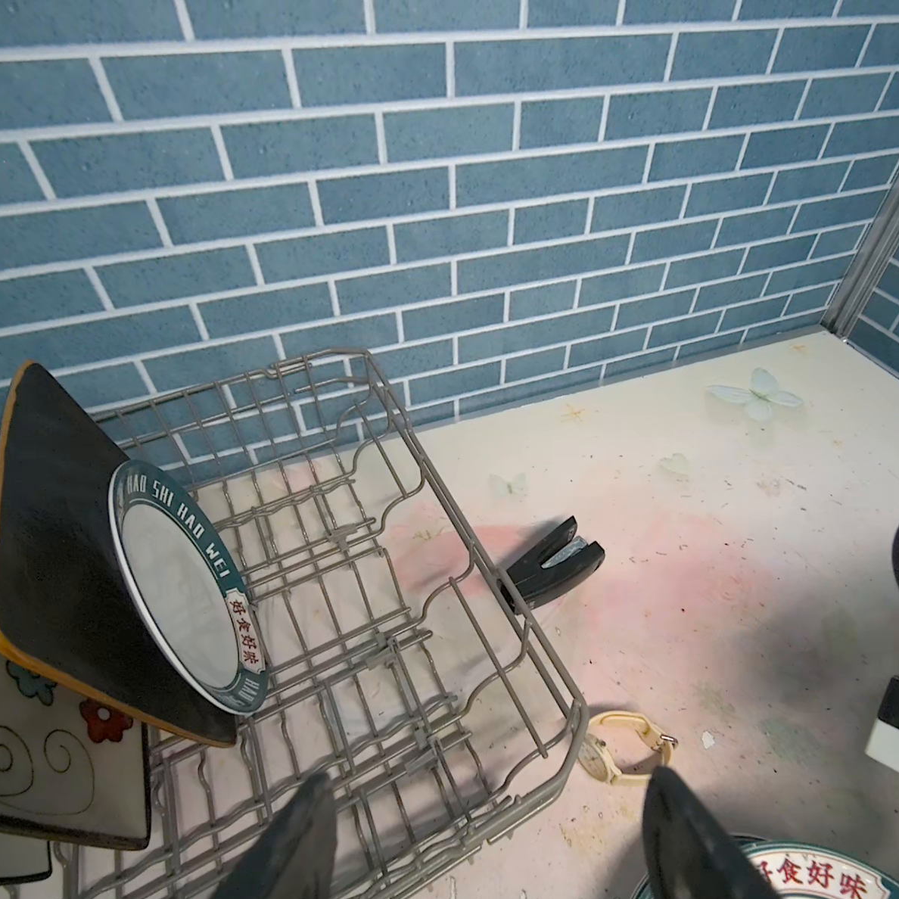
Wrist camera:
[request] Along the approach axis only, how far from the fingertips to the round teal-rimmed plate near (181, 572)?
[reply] 23 centimetres along the approach axis.
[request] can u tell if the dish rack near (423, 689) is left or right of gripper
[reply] I'm going with left.
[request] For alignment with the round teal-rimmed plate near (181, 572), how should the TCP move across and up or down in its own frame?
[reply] Shift 22 centimetres left and 12 centimetres down.
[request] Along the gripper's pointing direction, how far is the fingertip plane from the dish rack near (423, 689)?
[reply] About 23 centimetres along the axis.
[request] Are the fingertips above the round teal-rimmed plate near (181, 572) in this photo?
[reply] No.
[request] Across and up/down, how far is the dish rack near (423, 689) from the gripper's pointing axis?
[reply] Go 5 centimetres left and 23 centimetres down.
